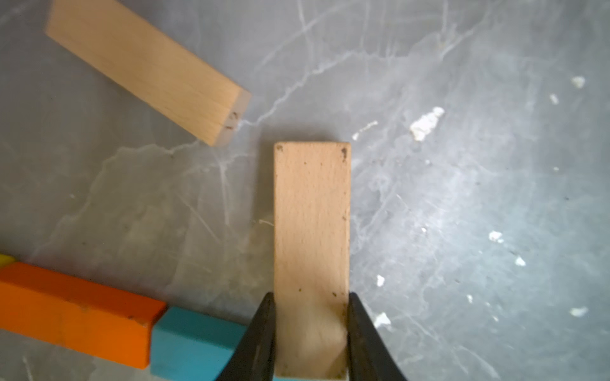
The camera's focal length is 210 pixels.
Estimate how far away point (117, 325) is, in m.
0.107
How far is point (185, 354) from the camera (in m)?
0.106
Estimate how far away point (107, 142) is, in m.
0.104
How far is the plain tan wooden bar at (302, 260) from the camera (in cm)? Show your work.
True span: about 2.8 cm
Edges: (274, 260), (349, 260)
Apparent span = 349 - 274 = 75 px
Depth = focal length * true span / apparent span = 210 * 2.8 / 75 = 7.8 cm
